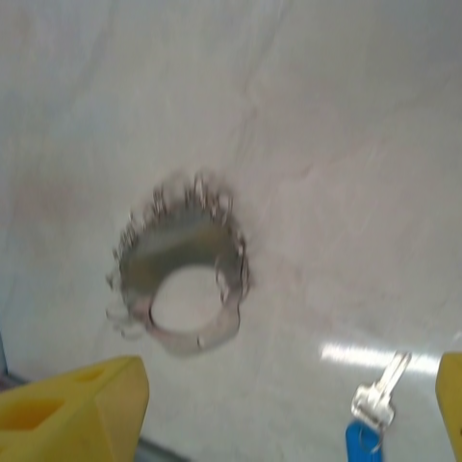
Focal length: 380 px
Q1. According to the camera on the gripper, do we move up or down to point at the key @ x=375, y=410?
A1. down

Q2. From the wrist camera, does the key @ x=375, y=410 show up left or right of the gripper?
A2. right

